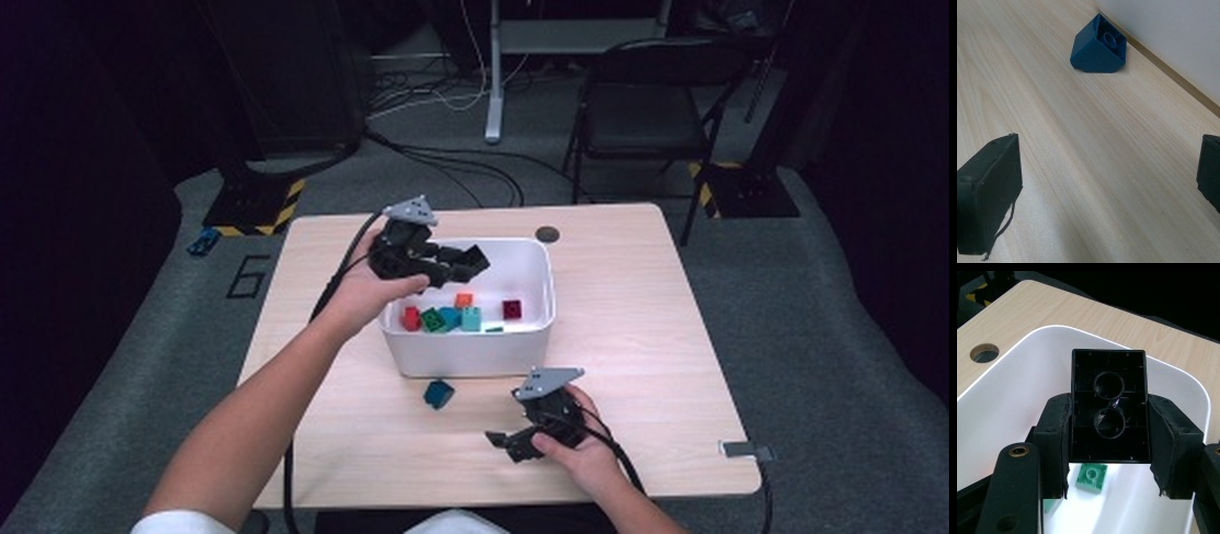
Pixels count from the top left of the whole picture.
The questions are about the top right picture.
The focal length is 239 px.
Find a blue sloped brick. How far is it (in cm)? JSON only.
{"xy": [1099, 46], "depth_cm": 17.2}
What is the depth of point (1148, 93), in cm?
17.3
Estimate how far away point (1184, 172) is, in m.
0.138
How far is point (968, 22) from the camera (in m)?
0.252
